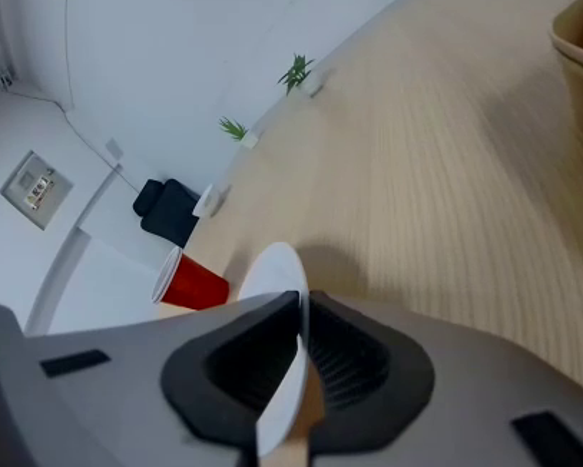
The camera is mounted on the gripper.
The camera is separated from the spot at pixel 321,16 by 495 mm.
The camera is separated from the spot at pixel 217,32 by 618 mm.
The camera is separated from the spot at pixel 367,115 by 221 mm.
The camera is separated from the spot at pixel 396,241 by 132 mm.
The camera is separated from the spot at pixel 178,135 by 1255 mm.
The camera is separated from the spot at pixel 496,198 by 87 mm.
